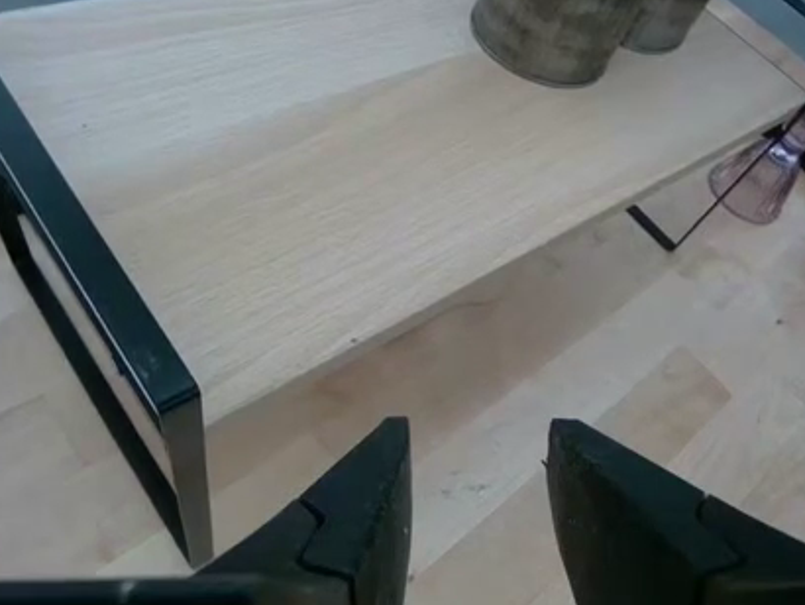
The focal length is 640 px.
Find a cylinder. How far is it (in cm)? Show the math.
Location: (556, 12)
Opposite edges: (472, 26), (629, 26)
Size in pixels = 629 - 472 = 157 px
Actual size ≈ 7.5 cm
Depth = focal length * actual size / size in pixels = 640 * 7.5 / 157 = 30.6 cm
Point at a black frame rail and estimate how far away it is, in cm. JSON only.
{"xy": [24, 185], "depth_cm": 17.4}
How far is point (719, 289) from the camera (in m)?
0.485
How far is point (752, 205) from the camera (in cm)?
54.3
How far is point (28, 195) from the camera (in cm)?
17.3
